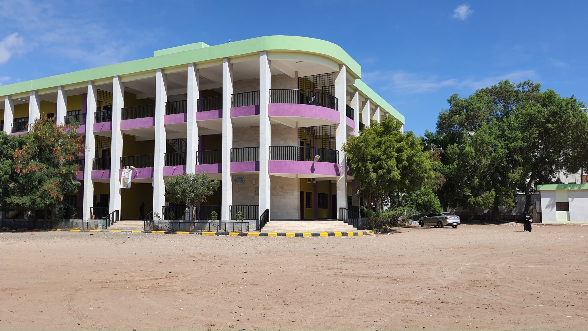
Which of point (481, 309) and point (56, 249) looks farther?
point (56, 249)

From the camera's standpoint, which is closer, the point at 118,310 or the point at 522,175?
the point at 118,310

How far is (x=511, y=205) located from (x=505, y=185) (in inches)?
77.4

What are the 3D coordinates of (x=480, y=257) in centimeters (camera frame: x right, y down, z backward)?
(595, 291, -1396)

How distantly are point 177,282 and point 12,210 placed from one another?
26254 millimetres

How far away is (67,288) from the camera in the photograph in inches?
339

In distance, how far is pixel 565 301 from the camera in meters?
7.47

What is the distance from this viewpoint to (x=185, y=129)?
31891 millimetres

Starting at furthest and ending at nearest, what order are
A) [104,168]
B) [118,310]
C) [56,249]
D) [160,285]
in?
[104,168] > [56,249] > [160,285] > [118,310]

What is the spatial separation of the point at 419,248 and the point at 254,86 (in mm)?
18743

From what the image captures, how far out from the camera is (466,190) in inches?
1574

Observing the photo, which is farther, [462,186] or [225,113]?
[462,186]

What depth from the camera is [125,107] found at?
32.6m

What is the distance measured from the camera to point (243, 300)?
7609 millimetres

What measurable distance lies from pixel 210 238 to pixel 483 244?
41.8 ft

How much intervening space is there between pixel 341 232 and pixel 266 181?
578 cm

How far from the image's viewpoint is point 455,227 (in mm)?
35594

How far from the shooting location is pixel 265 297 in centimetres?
790

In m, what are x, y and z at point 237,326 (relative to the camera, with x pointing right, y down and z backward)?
(-0.77, 2.22, -6.04)

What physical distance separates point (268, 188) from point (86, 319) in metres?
21.0

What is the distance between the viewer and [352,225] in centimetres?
2777

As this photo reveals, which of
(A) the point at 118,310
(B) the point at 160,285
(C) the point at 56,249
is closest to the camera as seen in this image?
(A) the point at 118,310

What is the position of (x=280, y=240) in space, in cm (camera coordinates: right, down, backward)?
(-65, 358, -2097)
